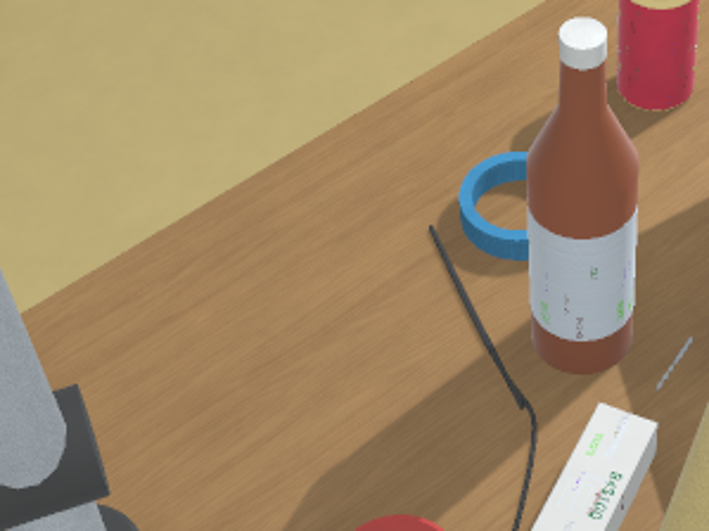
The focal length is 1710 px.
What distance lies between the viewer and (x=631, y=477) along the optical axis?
3.783 ft

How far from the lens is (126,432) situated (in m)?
1.264

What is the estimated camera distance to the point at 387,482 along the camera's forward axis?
1212mm

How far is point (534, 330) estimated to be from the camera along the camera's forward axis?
4.124ft

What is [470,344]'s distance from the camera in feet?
4.211

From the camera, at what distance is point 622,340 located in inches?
48.92

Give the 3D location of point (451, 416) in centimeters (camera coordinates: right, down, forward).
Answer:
(7.0, 10.8, 124.3)

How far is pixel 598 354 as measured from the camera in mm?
1238

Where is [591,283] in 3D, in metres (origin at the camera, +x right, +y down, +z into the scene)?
(0.163, 0.013, 1.176)

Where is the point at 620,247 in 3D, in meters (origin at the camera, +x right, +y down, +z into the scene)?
(0.180, -0.012, 1.160)

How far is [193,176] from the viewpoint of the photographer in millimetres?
2456

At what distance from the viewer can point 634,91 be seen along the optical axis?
1.414 metres
